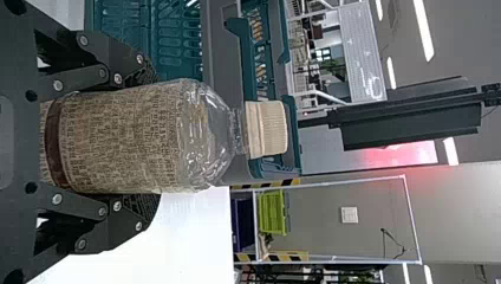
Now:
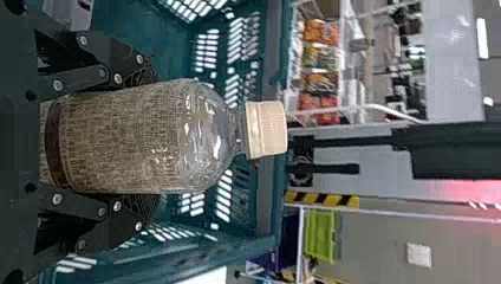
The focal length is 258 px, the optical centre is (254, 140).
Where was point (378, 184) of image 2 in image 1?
[314, 162]
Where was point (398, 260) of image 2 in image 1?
[335, 222]
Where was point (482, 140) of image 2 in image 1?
[389, 113]
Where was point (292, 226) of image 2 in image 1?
[247, 210]
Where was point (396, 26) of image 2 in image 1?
[305, 31]
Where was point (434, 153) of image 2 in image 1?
[358, 127]
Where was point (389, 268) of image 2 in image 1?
[329, 230]
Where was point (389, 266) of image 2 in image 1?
[329, 229]
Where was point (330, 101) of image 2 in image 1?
hidden
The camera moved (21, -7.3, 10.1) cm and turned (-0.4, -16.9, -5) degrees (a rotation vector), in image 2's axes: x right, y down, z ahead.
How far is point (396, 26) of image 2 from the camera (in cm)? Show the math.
Same point in image 1: (305, 31)
Lens distortion: small
With the camera's turn undone = (305, 31) rotated by (0.4, 16.9, 5) degrees = (403, 25)
Shift in x = 403 - 396 = 7 px, too small to triangulate
Depth ≈ 753.8 cm
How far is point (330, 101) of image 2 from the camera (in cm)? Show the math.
Same point in image 1: hidden, so can't triangulate
Depth ≈ 145.4 cm
